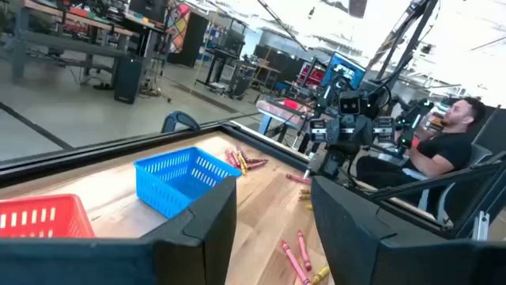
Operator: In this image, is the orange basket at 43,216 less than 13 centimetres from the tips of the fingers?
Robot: no
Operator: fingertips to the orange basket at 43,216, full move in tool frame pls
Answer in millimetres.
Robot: left: 216 millimetres, down: 94 millimetres, forward: 110 millimetres
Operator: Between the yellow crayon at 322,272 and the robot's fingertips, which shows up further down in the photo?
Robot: the yellow crayon at 322,272
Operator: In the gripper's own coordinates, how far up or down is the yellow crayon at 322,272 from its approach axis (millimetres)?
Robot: down: 245 millimetres
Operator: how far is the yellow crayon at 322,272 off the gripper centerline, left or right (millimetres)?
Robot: right: 87 millimetres
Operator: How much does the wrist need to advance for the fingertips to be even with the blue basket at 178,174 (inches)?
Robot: 12.7 inches
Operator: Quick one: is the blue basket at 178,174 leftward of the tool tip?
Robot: yes
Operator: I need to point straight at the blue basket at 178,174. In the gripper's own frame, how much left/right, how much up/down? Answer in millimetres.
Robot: left: 150 millimetres, down: 154 millimetres
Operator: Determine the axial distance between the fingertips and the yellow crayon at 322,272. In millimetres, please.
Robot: 188 millimetres
